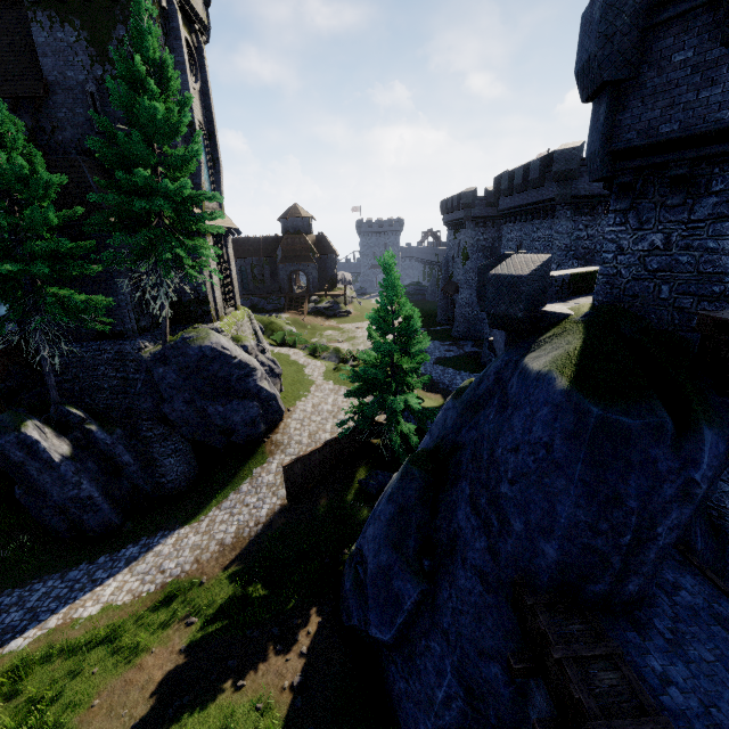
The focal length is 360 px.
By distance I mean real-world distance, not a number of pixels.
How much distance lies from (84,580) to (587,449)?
62.0ft

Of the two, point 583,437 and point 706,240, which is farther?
point 706,240

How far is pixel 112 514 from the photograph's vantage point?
17281mm

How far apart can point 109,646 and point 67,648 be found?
1.55 metres

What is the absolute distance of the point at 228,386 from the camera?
18.5 meters

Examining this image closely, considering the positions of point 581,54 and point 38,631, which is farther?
point 38,631

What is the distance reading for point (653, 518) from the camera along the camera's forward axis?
20.9 feet

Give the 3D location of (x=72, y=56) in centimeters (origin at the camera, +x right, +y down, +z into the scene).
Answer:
(-1415, -1493, 1766)

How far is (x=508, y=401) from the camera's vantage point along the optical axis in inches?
377

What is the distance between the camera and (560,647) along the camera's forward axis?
606 cm

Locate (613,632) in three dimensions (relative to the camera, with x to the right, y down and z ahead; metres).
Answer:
(4.32, 4.66, 6.33)

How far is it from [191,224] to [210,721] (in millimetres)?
17042

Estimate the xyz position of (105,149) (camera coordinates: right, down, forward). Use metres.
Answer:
(-9.50, -7.87, 13.36)

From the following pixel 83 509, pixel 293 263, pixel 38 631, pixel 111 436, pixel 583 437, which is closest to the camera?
pixel 583 437

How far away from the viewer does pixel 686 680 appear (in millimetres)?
5617

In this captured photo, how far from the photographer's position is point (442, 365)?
36562mm

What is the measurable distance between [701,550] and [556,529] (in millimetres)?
4057

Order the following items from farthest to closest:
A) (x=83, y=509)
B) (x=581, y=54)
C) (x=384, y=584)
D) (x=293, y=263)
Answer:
(x=293, y=263)
(x=83, y=509)
(x=384, y=584)
(x=581, y=54)

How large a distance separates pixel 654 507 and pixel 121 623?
1654 cm

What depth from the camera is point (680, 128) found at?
7.23 meters

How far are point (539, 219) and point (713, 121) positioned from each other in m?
22.0

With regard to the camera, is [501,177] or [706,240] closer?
[706,240]

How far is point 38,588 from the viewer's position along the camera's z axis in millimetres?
14562
